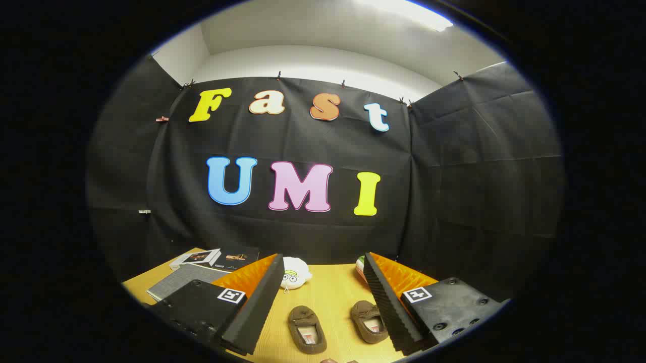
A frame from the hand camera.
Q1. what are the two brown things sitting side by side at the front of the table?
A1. a pair of shoes

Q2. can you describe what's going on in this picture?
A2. a gripper with two jaws is held over a light wooden table, seen through a round fisheye lens. there's a pair of shoes, a white round thing and some dark flat items on the table. behind it hangs a black curtain with colourful letters on it.

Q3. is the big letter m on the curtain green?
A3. no, it's pink

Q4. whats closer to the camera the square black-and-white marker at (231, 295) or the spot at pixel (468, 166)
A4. The square black-and-white marker at (231, 295)

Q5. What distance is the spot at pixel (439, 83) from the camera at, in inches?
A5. About 53.6 inches

